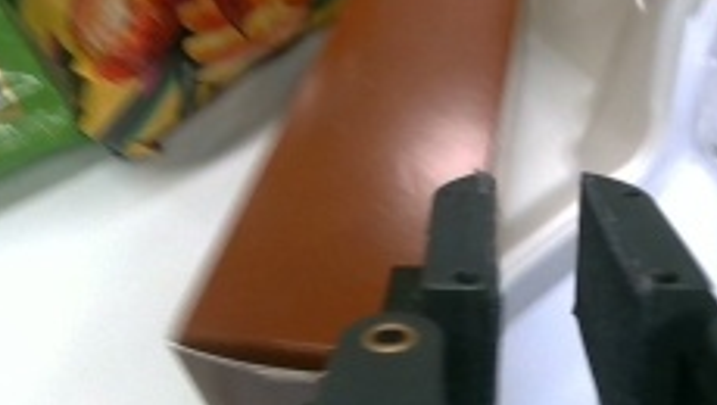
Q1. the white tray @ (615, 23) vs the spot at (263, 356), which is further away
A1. Farther: the white tray @ (615, 23)

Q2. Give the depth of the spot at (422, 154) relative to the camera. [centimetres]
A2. Close to 14.6 cm.

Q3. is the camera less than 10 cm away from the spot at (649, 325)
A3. Yep

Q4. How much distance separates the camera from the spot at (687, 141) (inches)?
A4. Maybe 9.1 in.

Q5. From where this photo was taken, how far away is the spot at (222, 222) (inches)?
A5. The spot at (222, 222) sits about 8.8 in away.

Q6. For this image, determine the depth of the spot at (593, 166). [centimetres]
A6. Roughly 22.1 cm from the viewpoint.

